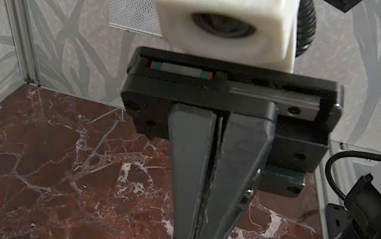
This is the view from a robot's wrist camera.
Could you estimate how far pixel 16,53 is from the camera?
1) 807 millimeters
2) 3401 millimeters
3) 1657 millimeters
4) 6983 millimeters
1
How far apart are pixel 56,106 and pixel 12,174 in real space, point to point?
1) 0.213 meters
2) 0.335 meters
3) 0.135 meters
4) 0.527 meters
1
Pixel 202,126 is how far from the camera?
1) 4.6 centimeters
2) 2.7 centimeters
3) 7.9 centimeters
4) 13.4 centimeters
4
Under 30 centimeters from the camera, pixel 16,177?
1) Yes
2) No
2
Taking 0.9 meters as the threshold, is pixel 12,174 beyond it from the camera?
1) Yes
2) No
2
